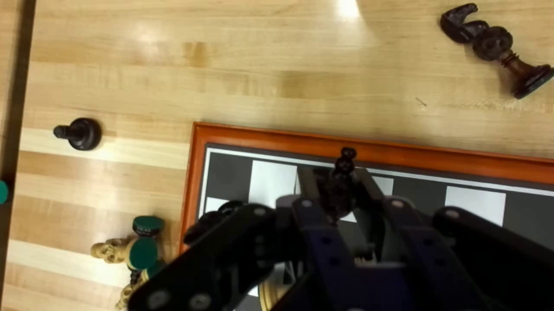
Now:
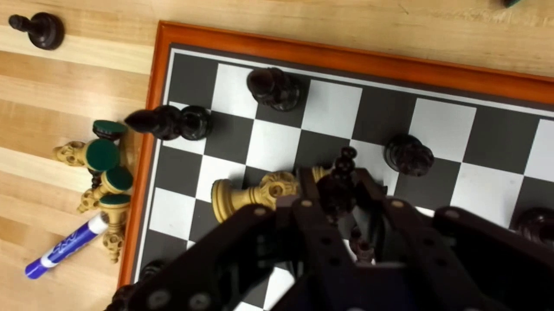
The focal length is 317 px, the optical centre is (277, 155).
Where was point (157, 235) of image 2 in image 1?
out of view
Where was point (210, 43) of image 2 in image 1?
[244, 142]
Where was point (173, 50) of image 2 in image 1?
[209, 149]
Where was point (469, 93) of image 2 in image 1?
[494, 179]
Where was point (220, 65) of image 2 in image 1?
[254, 161]
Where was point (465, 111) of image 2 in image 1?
[494, 196]
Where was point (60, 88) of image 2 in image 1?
[97, 186]
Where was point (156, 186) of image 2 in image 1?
hidden
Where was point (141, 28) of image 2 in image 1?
[175, 127]
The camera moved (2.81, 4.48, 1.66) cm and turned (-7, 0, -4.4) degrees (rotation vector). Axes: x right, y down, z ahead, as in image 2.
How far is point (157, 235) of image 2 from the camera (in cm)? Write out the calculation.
Same point in image 1: out of view, so can't triangulate
Estimated depth ≈ 28.9 cm
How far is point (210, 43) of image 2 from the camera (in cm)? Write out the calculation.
Same point in image 1: (244, 142)
Lens distortion: small
Without the rotation = (244, 142) rotated by (7, 0, 4.4) degrees = (246, 100)
Shift in y = 100 − 43 = 57 px
Pixels from centre = 100 − 155 = -55 px
Depth = (focal length × move down − pixels from centre × move ahead) ÷ shift = (317 × 4.48 − (-55) × 1.66) ÷ 57 = (1420.16 − (-91.3)) ÷ 57 = 1511.46 ÷ 57 = 26.5 cm
